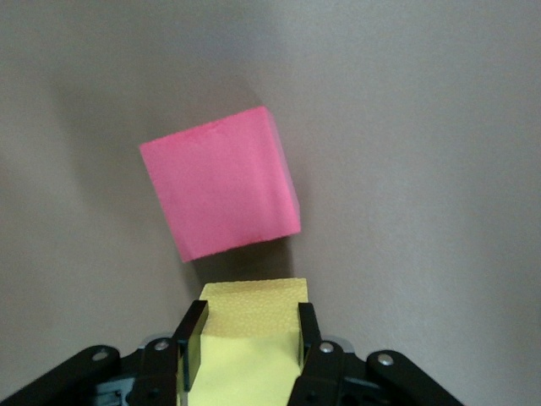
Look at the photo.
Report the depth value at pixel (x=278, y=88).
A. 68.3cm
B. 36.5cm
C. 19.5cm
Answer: C. 19.5cm
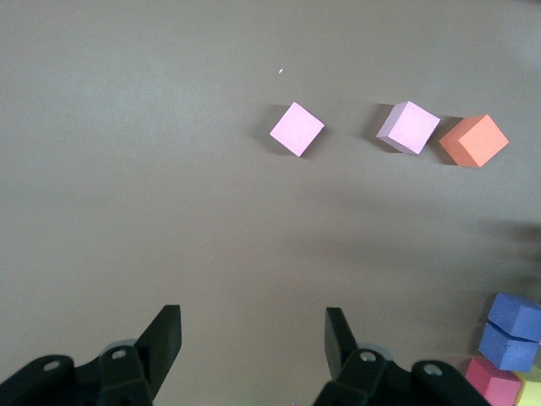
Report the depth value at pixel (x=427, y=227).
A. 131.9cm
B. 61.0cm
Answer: B. 61.0cm
